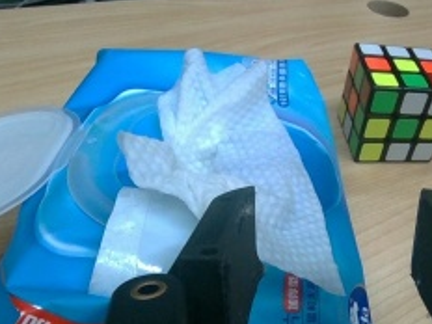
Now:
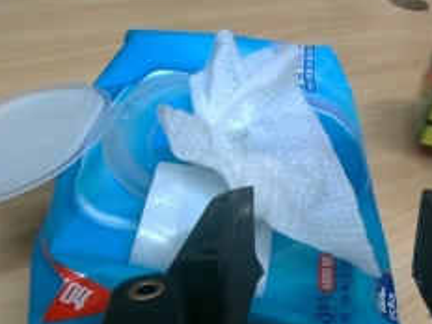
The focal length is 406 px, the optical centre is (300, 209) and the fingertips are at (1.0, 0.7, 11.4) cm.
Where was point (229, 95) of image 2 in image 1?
[197, 114]
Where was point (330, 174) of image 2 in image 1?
[298, 191]
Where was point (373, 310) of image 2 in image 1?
out of view
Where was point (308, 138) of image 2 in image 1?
[277, 155]
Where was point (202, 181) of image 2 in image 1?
[163, 206]
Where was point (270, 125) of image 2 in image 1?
[239, 143]
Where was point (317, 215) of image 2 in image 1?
[282, 234]
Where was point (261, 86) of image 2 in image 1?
[230, 104]
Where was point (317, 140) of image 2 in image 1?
[286, 157]
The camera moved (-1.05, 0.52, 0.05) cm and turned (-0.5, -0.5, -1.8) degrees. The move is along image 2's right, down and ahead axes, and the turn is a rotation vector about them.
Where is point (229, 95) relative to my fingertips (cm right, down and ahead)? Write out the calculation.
In image 1: (197, 114)
Lens distortion: small
Corrected for the turn = (197, 114) rotated by (0.5, 0.5, 1.8) degrees = (204, 107)
Shift in x = 204 - 229 = -25 px
Pixels from centre = 204 - 300 = -96 px
Depth = (focal length × move right - pixels from centre × move ahead) / shift = (406 × (-1.05) - (-96) × 0.05) / (-25) = (-426.3 - (-4.8)) / (-25) = -421.5 / (-25) = 16.9 cm
Right of the camera = (x - centre x) × depth / focal length = (229 - 300) × 16.9 / 406 = -3.0 cm
Down from the camera = (y - centre y) × depth / focal length = (95 - 209) × 16.9 / 406 = -4.7 cm
From the fingertips = (right, down, depth) - fingertips = (-3.0, -4.7, 16.9) - (1.0, 0.7, 11.4) = (-4.0, -5.4, 5.5) cm
Between the fingers? no
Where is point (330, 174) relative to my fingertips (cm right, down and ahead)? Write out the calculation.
In image 1: (298, 191)
Lens distortion: small
Corrected for the turn = (298, 191) rotated by (0.5, 0.5, 1.8) degrees = (302, 187)
Shift in x = 302 - 330 = -28 px
Pixels from centre = 302 - 300 = 2 px
Depth = (focal length × move right - pixels from centre × move ahead) / shift = (406 × (-1.05) - 2 × 0.05) / (-28) = (-426.3 - 0.1) / (-28) = -426.4 / (-28) = 15.2 cm
Right of the camera = (x - centre x) × depth / focal length = (330 - 300) × 15.2 / 406 = 1.1 cm
Down from the camera = (y - centre y) × depth / focal length = (174 - 209) × 15.2 / 406 = -1.3 cm
From the fingertips = (right, down, depth) - fingertips = (1.1, -1.3, 15.2) - (1.0, 0.7, 11.4) = (0.1, -2.0, 3.8) cm
Between the fingers? no
